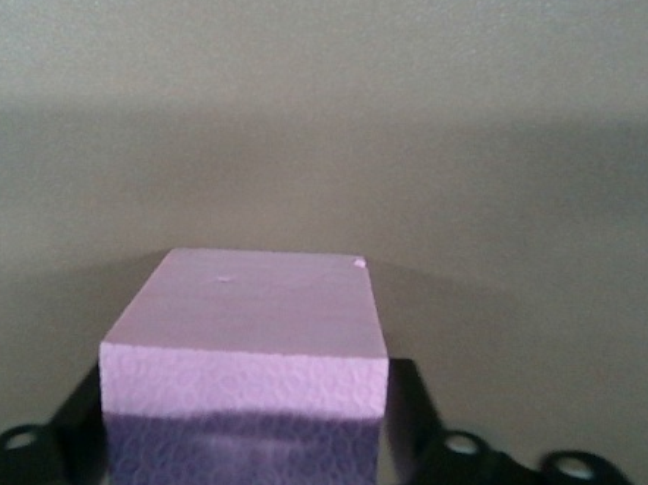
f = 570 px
Looking at this frame, how far are the fingertips from the purple block at (245,356)?
1. 5.7 centimetres
2. 1.2 centimetres
3. 2.6 centimetres
4. 12.3 centimetres
1

